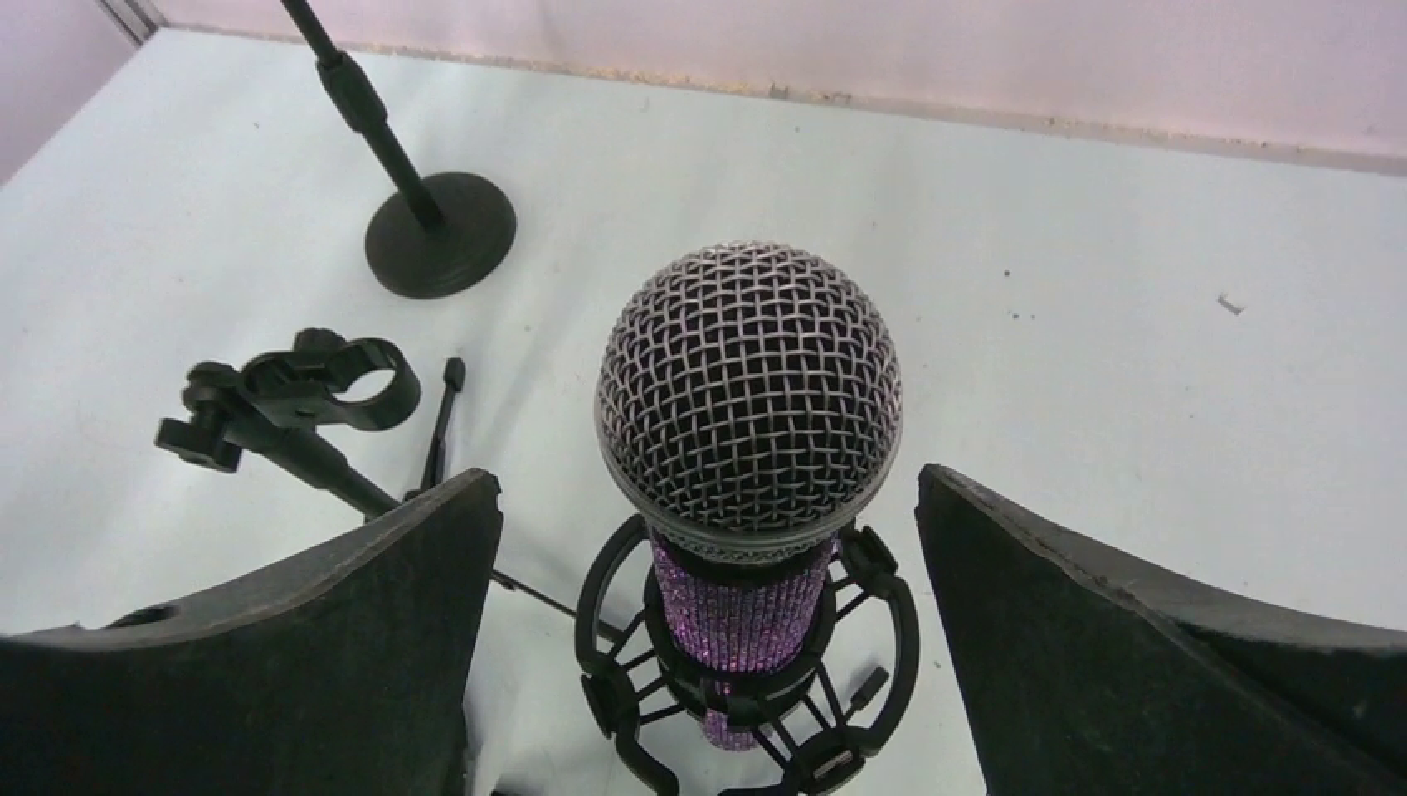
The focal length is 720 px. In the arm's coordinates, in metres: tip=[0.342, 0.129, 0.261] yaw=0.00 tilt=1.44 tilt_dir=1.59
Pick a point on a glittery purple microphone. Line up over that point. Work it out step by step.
Glittery purple microphone: pixel (749, 365)
Going straight down, the gripper lands at: (706, 482)
Gap right in the image: about 0.013 m
Gap up in the image: about -0.005 m (as if seen from straight overhead; perspective puts the point's pixel above the landing spot)
Image right, in the arm's axes = (cos(yaw), sin(yaw)) = (cos(0.00), sin(0.00)) = (1.000, 0.000)
Image up, in the arm's axes = (-sin(yaw), cos(yaw)) = (0.000, 1.000)
Move = gap right * image right + gap up * image up = 0.013 * (1.000, 0.000) + (-0.005) * (0.000, 1.000) = (0.013, -0.005) m
Goal = tip + move = (0.342, 0.129) + (0.013, -0.005) = (0.355, 0.124) m
Distance to move = sqrt(0.013^2 + (-0.005)^2) = 0.014 m
Lined up already (within 0.02 m)? 0.014 < 0.02, so yes
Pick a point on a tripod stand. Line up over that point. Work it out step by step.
Tripod stand: pixel (261, 407)
Going straight down, the gripper lands at: (706, 482)
Gap right in the image: about -0.161 m
Gap up in the image: about 0.062 m
Image right, in the arm's axes = (cos(yaw), sin(yaw)) = (cos(0.00), sin(0.00)) = (1.000, 0.000)
Image up, in the arm's axes = (-sin(yaw), cos(yaw)) = (0.000, 1.000)
Move = gap right * image right + gap up * image up = -0.161 * (1.000, 0.000) + 0.062 * (0.000, 1.000) = (-0.161, 0.062) m
Goal = tip + move = (0.342, 0.129) + (-0.161, 0.062) = (0.181, 0.191) m
Distance to move = sqrt((-0.161)^2 + 0.062^2) = 0.173 m
Lined up already (within 0.02 m)? 0.173 >= 0.02, so no
